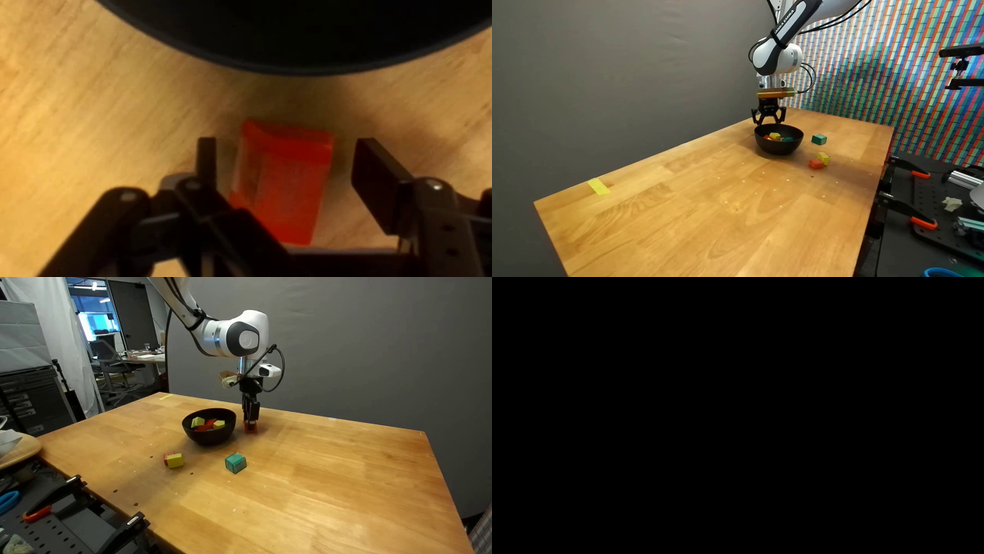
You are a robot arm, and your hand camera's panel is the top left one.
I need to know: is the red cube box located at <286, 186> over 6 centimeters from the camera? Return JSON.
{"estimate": true}

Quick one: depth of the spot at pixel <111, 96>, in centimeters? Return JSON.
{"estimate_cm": 17.1}

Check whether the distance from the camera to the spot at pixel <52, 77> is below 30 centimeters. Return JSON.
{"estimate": true}

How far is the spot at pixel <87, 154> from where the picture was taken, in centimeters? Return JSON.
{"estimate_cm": 17.7}

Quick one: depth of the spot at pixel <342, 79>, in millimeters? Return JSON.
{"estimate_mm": 170}

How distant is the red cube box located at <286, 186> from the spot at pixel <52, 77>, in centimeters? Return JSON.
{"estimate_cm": 11.0}

